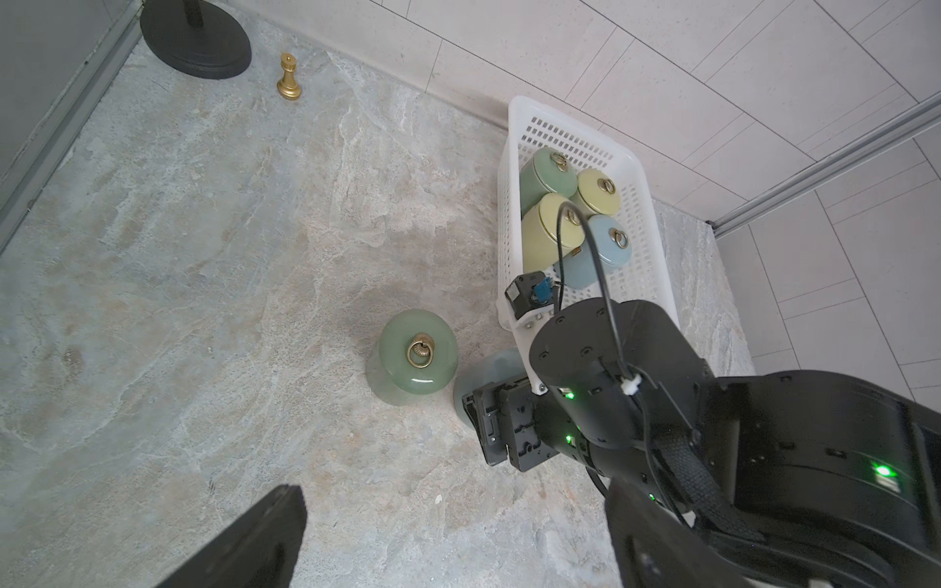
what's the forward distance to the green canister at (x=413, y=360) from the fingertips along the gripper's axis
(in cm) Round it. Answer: ~18 cm
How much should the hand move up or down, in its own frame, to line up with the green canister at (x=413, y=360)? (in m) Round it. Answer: Down: 0.08 m
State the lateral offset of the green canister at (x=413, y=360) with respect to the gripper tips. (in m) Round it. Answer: Left: 0.04 m
